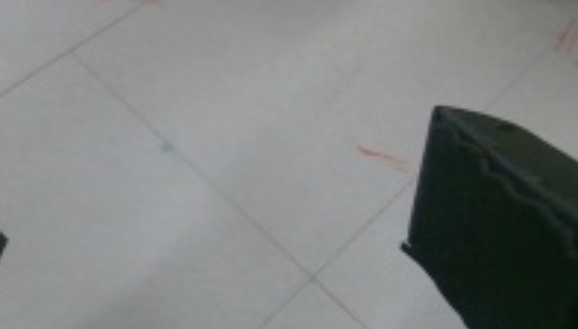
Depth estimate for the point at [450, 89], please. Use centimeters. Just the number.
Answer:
20
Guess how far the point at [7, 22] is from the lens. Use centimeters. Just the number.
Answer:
18
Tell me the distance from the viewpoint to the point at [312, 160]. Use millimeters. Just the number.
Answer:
175
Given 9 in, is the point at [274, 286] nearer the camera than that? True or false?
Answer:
True
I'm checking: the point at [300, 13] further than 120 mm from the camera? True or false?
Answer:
True
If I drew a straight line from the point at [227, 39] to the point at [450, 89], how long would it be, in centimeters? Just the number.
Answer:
7
